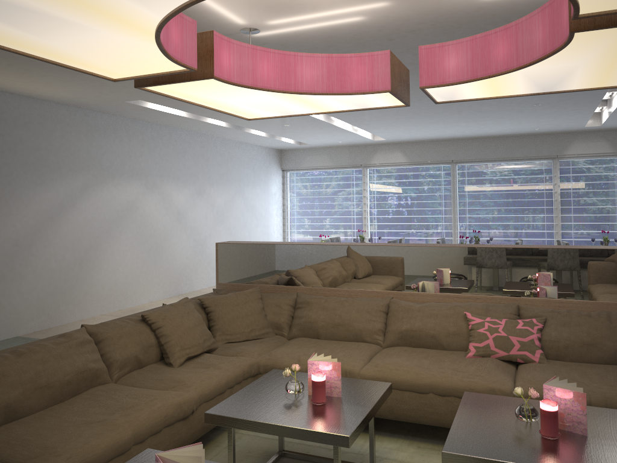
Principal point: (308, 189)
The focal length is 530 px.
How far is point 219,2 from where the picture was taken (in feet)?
10.3

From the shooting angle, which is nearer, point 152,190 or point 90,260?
point 90,260

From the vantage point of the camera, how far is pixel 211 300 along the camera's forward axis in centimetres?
362

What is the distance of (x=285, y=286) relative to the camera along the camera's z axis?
4074 millimetres

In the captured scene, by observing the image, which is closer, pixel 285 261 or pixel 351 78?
pixel 351 78

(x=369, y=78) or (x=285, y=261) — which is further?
(x=285, y=261)

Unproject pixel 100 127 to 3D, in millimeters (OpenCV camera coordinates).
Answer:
(-2587, -771, 6619)

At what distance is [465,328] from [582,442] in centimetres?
128

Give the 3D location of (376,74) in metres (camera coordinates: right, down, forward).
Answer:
(0.37, -0.62, 2.87)

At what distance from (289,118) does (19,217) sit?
11.5 ft

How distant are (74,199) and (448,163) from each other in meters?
6.61

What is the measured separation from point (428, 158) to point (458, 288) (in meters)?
6.76

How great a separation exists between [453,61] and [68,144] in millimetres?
4928

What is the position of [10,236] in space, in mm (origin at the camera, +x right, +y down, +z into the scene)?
(-3048, 475, 5449)

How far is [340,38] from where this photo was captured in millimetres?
3858

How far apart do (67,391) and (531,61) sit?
102 inches

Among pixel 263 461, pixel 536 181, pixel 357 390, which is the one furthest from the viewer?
pixel 536 181

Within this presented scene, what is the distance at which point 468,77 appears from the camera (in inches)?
104

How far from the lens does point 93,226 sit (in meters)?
6.48

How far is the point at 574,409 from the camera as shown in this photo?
2032 mm

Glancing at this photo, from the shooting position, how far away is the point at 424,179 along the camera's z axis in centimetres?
1028

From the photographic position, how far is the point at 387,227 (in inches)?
415

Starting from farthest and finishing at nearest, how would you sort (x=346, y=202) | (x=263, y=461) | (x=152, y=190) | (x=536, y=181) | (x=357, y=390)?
(x=346, y=202), (x=536, y=181), (x=152, y=190), (x=263, y=461), (x=357, y=390)
